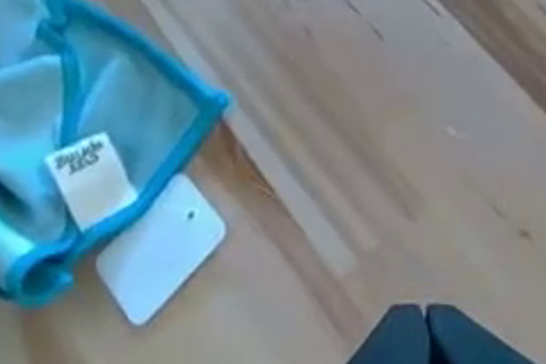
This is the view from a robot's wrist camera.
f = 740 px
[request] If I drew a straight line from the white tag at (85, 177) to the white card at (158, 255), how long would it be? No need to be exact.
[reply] Around 4cm.
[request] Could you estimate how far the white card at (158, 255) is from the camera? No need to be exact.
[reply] Roughly 27cm from the viewpoint.
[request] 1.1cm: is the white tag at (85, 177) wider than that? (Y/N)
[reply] Y
